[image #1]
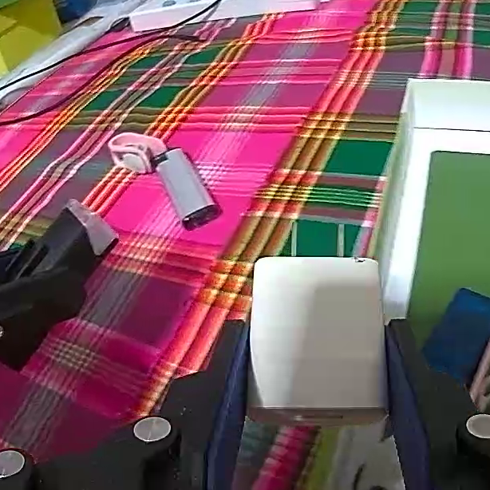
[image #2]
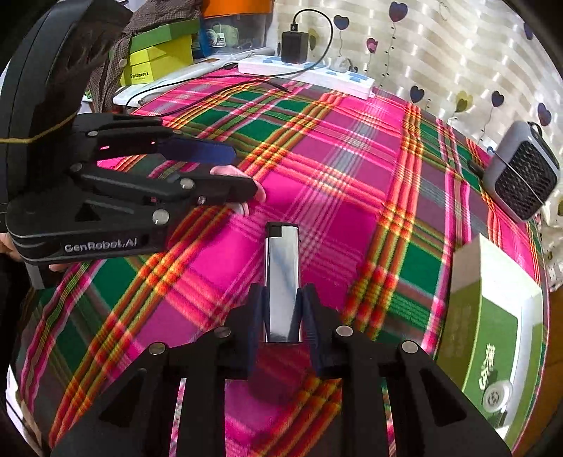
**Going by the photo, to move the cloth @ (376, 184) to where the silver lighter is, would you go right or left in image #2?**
left

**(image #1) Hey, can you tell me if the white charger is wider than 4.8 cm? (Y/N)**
N

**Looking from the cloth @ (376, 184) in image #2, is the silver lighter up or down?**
down

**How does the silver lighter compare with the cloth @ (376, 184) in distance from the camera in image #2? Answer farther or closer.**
closer

